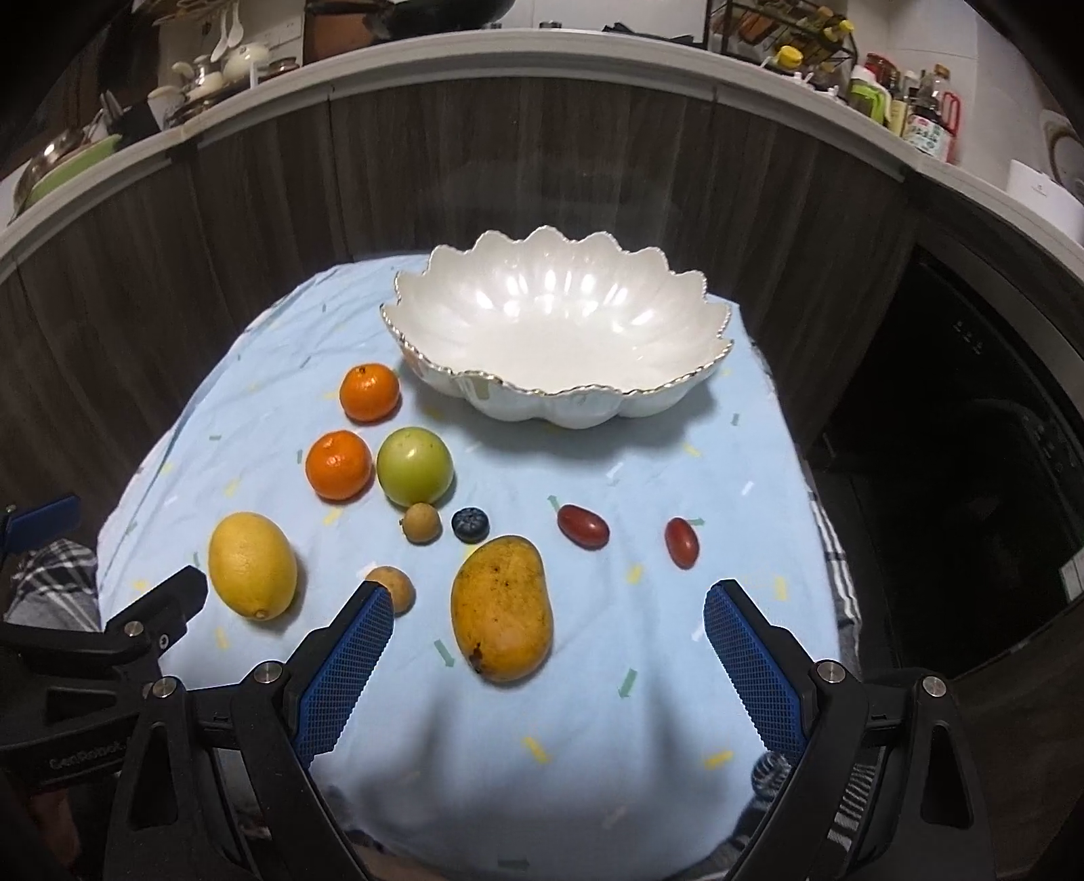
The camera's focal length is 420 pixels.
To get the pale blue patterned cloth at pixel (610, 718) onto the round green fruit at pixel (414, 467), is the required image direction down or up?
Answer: up
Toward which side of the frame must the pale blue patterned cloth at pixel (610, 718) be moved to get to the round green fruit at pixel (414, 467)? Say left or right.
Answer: left
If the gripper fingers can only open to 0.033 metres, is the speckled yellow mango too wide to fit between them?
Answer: yes
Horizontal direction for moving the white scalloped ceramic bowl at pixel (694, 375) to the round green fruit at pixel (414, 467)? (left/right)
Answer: left
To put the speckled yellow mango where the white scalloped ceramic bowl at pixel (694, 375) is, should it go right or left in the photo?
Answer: right
